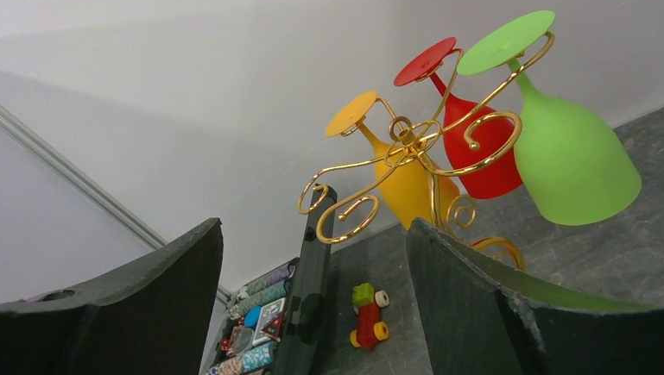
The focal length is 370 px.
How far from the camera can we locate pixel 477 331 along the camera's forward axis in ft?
0.280

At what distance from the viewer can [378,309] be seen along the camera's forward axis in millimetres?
643

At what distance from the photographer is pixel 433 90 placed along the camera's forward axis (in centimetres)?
66.2

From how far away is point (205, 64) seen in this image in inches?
27.54

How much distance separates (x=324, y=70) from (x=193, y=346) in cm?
61.8

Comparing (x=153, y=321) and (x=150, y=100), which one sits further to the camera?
(x=150, y=100)

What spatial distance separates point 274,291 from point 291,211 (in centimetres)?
18.7

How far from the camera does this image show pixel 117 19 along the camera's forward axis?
673 mm

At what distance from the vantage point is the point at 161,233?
3.289ft

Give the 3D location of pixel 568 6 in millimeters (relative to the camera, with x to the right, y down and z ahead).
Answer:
(350, -269, 557)

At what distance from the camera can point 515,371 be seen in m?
0.070

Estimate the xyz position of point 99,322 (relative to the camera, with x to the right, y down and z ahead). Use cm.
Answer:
(-4.1, 2.4, 6.4)

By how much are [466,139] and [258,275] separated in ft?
2.627

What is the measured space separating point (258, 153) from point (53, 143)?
0.522 m

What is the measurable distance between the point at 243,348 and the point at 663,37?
0.872 metres

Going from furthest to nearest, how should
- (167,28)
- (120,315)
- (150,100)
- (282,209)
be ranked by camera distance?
(282,209), (150,100), (167,28), (120,315)

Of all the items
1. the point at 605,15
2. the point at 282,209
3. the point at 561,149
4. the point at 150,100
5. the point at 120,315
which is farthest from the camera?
the point at 282,209

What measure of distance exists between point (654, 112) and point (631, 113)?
0.092ft

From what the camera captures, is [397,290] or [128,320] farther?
[397,290]

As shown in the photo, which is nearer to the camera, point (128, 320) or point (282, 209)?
point (128, 320)

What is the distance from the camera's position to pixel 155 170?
0.875 metres

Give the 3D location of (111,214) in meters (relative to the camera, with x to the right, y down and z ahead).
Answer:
(-0.573, 0.069, 0.945)

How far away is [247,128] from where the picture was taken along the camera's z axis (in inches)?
30.25
